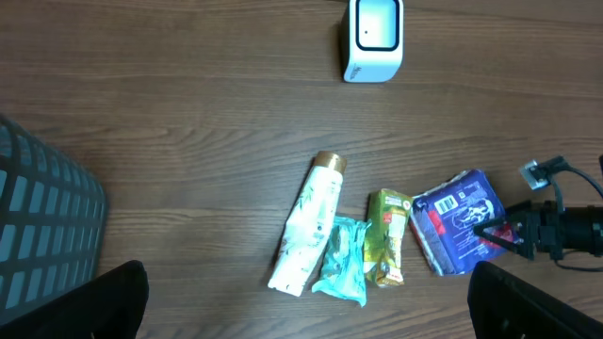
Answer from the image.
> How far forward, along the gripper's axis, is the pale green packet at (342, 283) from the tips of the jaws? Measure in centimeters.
approximately 24.1 cm
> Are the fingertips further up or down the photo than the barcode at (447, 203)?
down
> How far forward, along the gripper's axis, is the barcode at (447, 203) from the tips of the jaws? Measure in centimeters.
approximately 31.3 cm
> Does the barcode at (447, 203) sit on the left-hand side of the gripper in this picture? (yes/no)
no
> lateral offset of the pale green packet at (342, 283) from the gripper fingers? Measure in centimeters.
right 5.4 cm
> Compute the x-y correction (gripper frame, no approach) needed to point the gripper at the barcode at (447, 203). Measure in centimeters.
right 21.2 cm, then down 17.1 cm
